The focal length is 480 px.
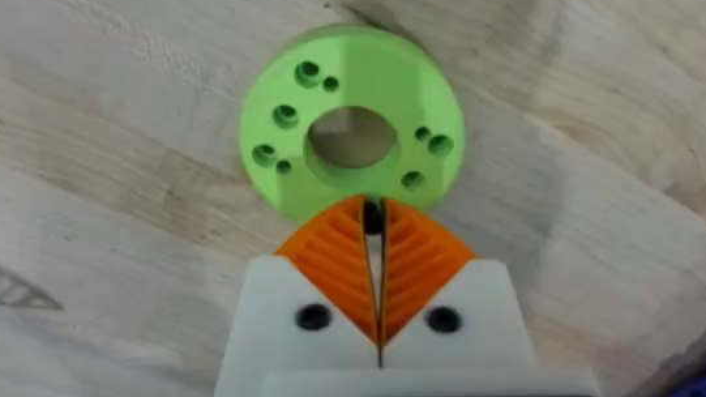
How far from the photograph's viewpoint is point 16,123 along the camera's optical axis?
0.205 meters

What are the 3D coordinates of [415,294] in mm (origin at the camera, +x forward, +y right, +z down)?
(158, 21, 32)

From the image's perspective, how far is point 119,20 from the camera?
0.180 meters

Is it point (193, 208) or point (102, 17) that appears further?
point (193, 208)

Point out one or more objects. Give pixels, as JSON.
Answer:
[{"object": "green ring", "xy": [285, 115]}]

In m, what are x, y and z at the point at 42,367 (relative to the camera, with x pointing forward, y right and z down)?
(0.294, -0.186, 0.102)

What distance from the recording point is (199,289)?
0.845ft

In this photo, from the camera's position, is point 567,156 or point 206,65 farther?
point 567,156

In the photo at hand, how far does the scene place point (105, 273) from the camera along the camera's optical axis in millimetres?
252

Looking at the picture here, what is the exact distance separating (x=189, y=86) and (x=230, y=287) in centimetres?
11.2

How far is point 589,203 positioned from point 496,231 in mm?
45

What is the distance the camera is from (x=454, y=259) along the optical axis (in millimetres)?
167

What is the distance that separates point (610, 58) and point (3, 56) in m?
0.239

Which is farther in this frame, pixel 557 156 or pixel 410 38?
pixel 557 156

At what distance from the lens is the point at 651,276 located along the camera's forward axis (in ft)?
0.824

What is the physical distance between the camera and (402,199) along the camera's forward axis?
0.201m

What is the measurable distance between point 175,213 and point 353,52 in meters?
0.121

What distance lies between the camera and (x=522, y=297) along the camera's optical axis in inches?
10.22
